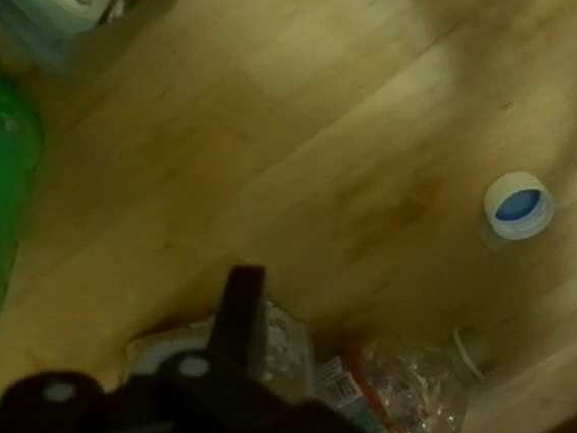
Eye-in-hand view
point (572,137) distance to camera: 13.4 inches
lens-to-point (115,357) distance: 15.2 inches
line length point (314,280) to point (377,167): 2.8 inches
